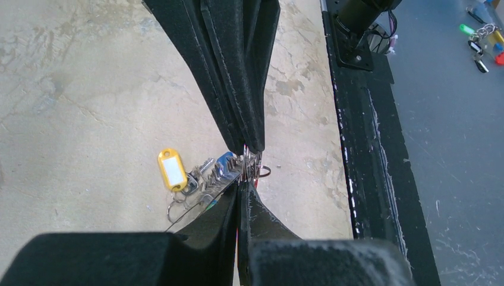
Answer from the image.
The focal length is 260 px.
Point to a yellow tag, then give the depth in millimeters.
<172, 169>, 272 mm
